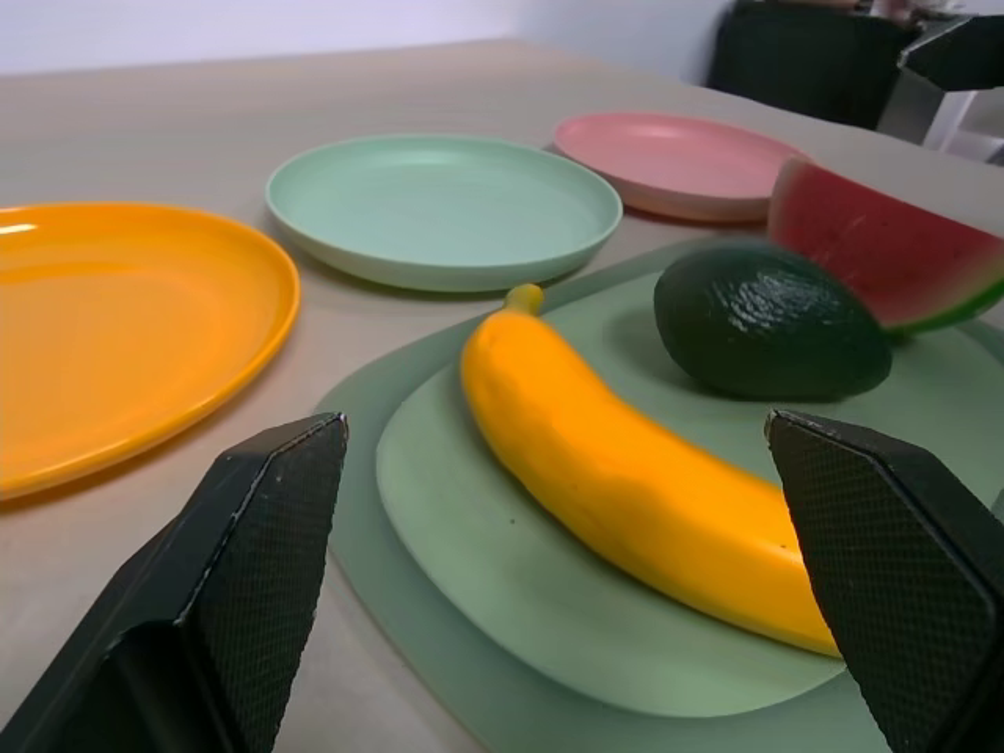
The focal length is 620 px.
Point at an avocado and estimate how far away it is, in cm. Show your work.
Position in the image: (755, 320)
Edge pixels: (656, 317), (873, 317)
Size in pixels = 873 − 656 = 217 px
Physical size ≈ 7.7 cm
Distance = focal length × physical size ÷ size in pixels = 620 × 7.7 ÷ 217 = 22.0 cm
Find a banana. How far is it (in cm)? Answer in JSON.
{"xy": [684, 521], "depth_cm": 15.3}
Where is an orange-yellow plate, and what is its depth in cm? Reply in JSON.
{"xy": [145, 312], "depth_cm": 25.8}
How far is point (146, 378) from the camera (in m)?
0.222
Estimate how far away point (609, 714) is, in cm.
13.8
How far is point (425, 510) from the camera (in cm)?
18.2
